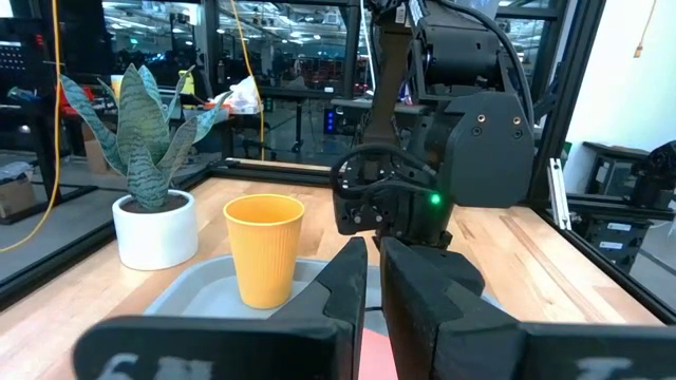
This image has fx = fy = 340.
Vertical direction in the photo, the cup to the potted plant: up.
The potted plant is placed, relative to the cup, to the left in this shot.
